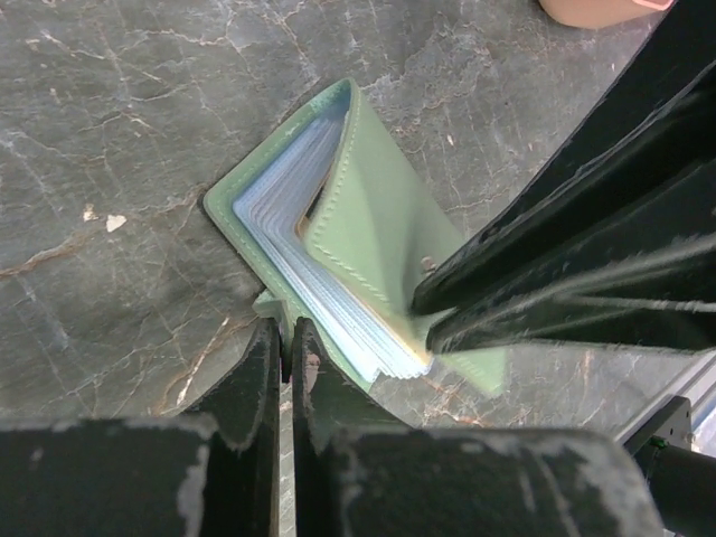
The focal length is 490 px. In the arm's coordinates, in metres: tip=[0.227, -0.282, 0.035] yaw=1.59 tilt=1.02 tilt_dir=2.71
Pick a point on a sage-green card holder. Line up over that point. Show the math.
Sage-green card holder: at (323, 209)
Where the gripper would land: (244, 322)
Gap right in the picture ~ 0.003 m
Gap up in the picture ~ 0.036 m
Picture right, in the arm's axes = (cos(yaw), sin(yaw)) = (cos(1.59), sin(1.59)) = (-0.019, 1.000)
Picture up, in the arm's axes = (-sin(yaw), cos(yaw)) = (-1.000, -0.019)
Move = gap right * picture right + gap up * picture up = 0.003 * (-0.019, 1.000) + 0.036 * (-1.000, -0.019) = (-0.036, 0.002) m
Goal = tip + move = (0.227, -0.282) + (-0.036, 0.002) = (0.191, -0.280) m
Length of the move = sqrt((-0.036)**2 + 0.002**2) = 0.036 m
Lined up before the move (within 0.02 m)? 0.036 >= 0.02, so no
